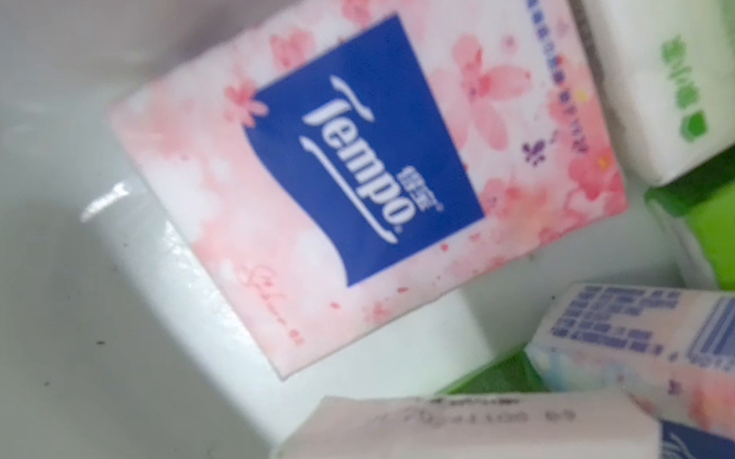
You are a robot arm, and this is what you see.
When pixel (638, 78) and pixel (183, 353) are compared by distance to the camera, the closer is pixel (638, 78).
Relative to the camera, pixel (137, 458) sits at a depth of 140 mm.
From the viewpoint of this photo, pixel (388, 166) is 91 mm away.
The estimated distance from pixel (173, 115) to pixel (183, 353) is 64 mm.
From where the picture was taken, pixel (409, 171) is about 91 mm away.
